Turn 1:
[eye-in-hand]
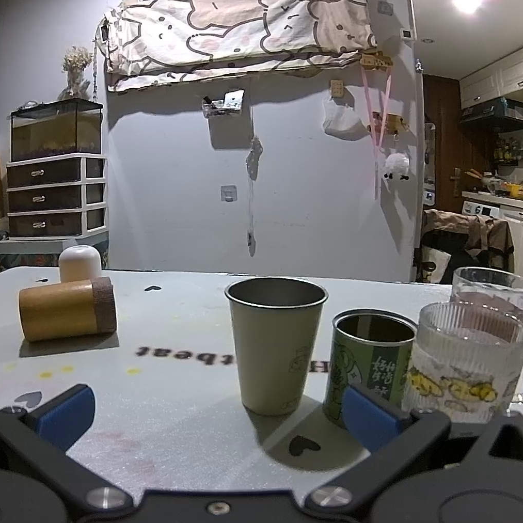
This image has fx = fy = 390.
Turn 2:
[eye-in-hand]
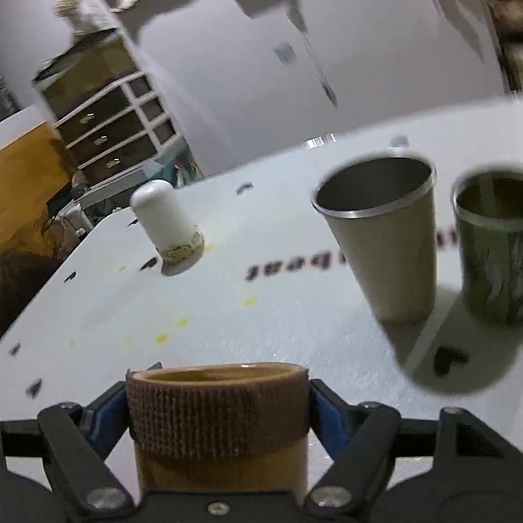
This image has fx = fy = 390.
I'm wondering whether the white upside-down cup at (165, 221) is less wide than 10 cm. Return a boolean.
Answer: true
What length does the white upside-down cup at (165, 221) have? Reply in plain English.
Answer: Estimated 11.3 cm.
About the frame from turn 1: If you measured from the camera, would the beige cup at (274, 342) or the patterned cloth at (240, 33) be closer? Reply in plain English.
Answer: The closer one is the beige cup.
